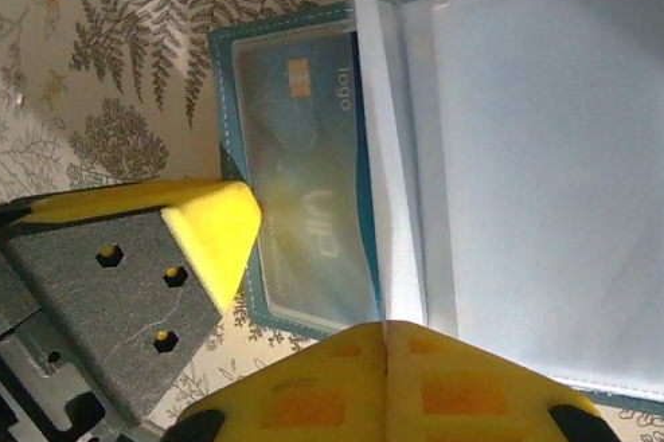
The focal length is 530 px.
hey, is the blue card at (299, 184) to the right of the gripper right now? No
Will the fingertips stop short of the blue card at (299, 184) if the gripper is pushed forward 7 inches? No
